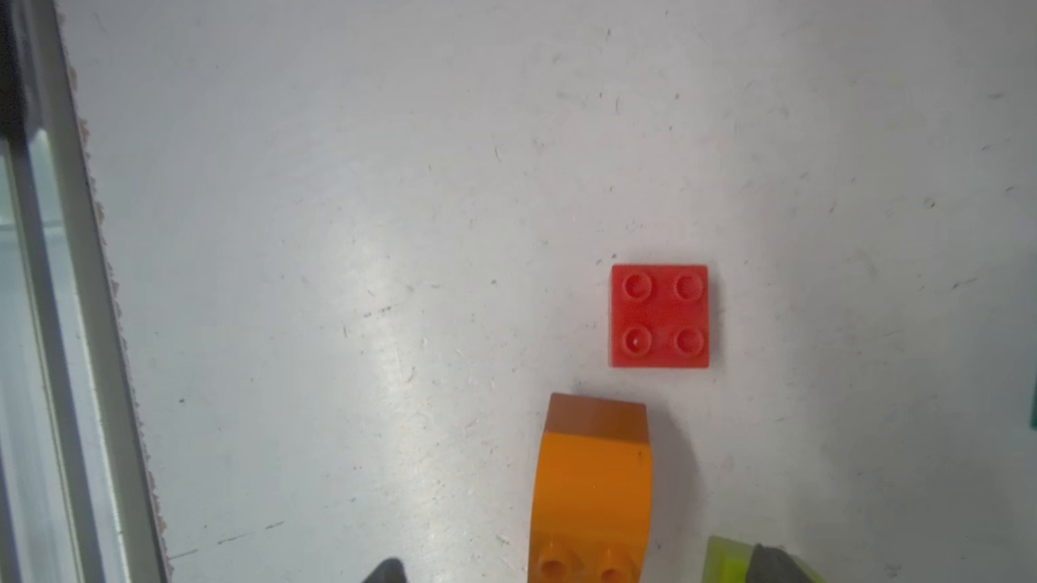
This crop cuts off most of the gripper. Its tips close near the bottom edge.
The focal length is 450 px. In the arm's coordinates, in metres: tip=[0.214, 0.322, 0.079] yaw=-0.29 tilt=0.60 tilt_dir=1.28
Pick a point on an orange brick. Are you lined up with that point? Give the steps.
Orange brick: pixel (591, 510)
Going straight down, the gripper lands at: (566, 536)
Error right in the picture: about 0.006 m
Error up in the picture: about 0.007 m
Picture right, in the arm's axes = (cos(yaw), sin(yaw)) = (cos(-0.29), sin(-0.29)) = (0.958, -0.286)
Picture up, in the arm's axes = (-sin(yaw), cos(yaw)) = (0.286, 0.958)
Move = error right * picture right + error up * picture up = 0.006 * (0.958, -0.286) + 0.007 * (0.286, 0.958) = (0.008, 0.005) m
Goal = tip + move = (0.214, 0.322) + (0.008, 0.005) = (0.222, 0.327) m
Length of the move = sqrt(0.008^2 + 0.005^2) = 0.009 m
Lined up (within 0.02 m)? 0.009 < 0.02, so yes
